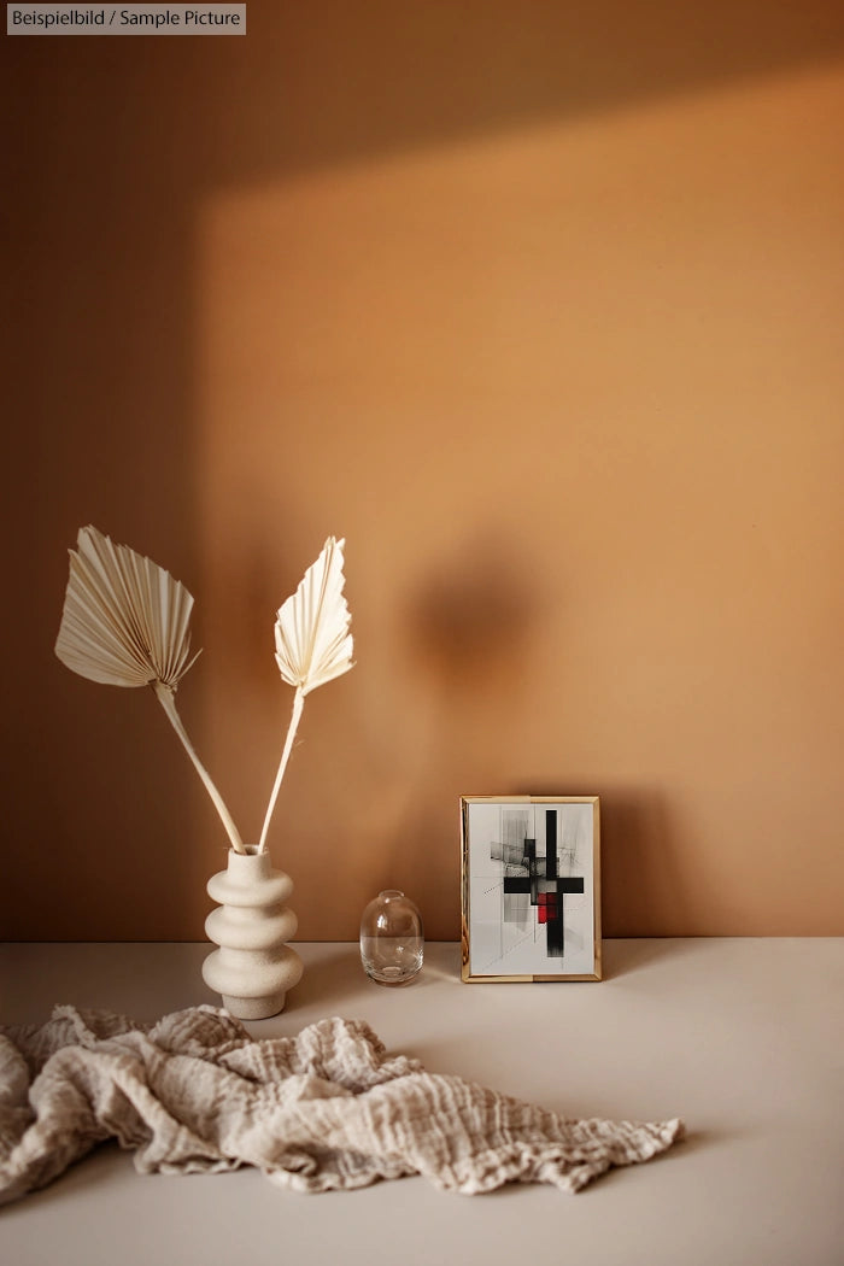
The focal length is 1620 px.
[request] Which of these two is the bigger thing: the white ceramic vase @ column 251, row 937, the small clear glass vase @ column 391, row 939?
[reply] white ceramic vase
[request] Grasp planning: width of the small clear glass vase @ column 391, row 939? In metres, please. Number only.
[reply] 0.07
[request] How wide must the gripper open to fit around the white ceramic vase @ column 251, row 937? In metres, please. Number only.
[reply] 0.09
